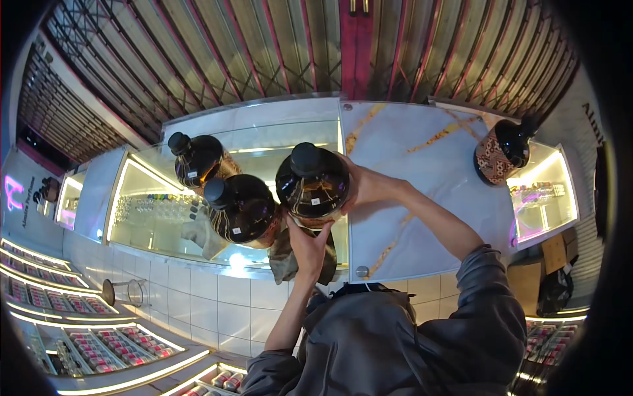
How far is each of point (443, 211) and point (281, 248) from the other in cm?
38.9

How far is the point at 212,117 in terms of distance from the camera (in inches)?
38.41

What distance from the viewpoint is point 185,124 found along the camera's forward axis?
1.00 m

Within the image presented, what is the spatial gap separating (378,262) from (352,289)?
0.15m

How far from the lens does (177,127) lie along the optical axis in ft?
3.35

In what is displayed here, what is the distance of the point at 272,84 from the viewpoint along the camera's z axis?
1132 millimetres

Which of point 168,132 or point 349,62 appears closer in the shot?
point 349,62

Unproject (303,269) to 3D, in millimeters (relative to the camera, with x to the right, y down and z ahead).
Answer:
(8, 163, 411)

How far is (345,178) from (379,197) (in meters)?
0.08

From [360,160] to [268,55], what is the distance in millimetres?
867

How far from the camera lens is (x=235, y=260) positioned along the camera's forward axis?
210.4cm

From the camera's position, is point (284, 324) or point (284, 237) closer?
point (284, 324)

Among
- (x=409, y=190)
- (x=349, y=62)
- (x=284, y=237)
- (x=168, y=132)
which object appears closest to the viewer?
(x=409, y=190)

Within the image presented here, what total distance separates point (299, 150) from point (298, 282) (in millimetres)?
282

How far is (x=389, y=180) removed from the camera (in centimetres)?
38.0

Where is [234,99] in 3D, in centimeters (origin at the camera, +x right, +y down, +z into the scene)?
(-43.7, -62.7, 121.8)

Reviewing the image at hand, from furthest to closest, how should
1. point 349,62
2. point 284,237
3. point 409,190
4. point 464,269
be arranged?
point 349,62 > point 284,237 > point 409,190 > point 464,269

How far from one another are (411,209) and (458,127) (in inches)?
16.73

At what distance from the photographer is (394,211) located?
0.47 meters

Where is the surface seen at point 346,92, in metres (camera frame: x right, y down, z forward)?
(0.277, -0.585, 1.067)

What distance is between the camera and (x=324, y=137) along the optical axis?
97.4 centimetres

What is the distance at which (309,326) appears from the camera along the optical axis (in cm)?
44.4
